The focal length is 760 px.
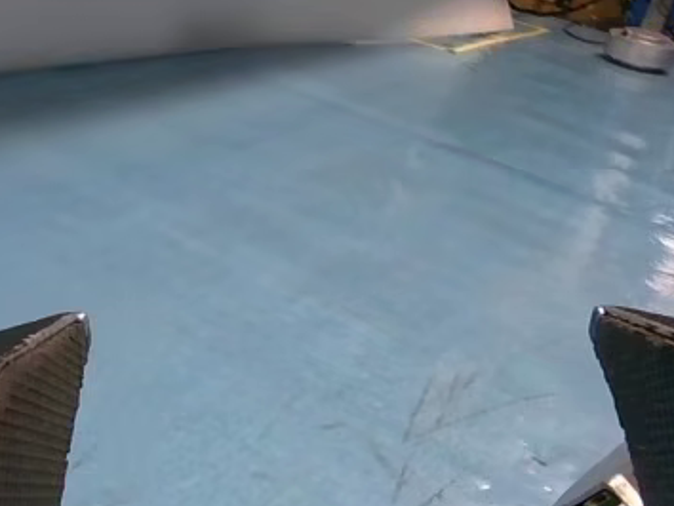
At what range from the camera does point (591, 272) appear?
41.9 cm

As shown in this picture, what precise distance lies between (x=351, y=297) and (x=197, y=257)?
73 mm

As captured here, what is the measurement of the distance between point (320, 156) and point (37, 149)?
0.577 ft

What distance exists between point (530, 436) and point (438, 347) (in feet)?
0.18

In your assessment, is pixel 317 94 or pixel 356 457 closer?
pixel 356 457

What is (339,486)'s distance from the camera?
0.24 meters

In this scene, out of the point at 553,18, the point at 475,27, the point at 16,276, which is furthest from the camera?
the point at 553,18

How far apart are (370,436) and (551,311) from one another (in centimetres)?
14.9

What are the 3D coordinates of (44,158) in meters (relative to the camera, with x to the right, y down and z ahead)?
(-0.161, -0.052, 0.403)

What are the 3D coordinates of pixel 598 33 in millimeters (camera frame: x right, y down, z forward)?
(385, -325, 1144)

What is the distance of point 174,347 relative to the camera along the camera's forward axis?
0.28 metres

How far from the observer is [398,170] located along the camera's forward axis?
498 mm

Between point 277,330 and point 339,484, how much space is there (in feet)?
0.28

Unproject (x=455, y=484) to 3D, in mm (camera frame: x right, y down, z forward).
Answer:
(39, 77, 249)

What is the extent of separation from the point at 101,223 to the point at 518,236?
0.770ft

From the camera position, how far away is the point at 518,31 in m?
1.03

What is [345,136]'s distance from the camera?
53.4 centimetres

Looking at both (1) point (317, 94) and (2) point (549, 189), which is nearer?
(2) point (549, 189)

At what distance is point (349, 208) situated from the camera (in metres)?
0.43

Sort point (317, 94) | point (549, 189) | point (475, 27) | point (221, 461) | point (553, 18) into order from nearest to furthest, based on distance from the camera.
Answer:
point (221, 461) → point (549, 189) → point (317, 94) → point (475, 27) → point (553, 18)

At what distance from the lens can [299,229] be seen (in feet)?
1.29

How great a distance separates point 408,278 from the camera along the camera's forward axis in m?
0.37

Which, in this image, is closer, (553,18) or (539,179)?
(539,179)
